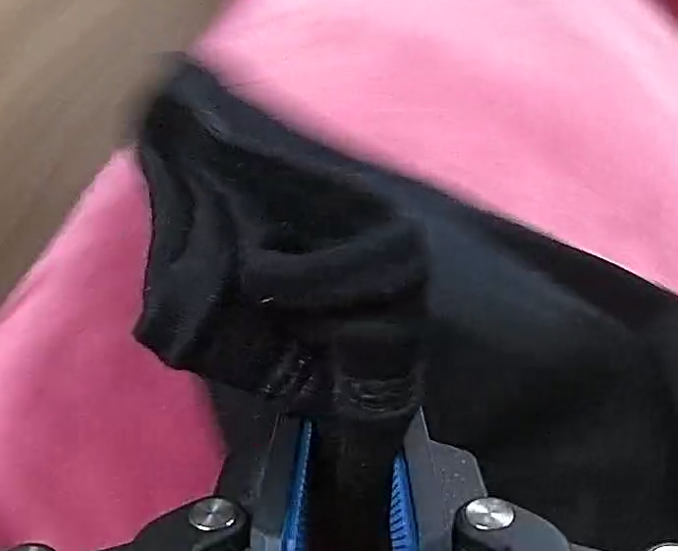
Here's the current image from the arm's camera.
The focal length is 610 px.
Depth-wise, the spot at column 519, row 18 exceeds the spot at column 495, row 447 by 27.6 cm.
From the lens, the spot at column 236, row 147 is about 10.2 cm away.
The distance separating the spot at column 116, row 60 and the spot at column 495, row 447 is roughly 83.9 cm.
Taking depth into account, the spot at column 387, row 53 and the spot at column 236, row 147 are 29.2 cm apart.
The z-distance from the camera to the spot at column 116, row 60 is 84.5 cm.
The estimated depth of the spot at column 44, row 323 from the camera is 19.5 cm.
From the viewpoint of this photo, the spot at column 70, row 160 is 72.9 cm away.
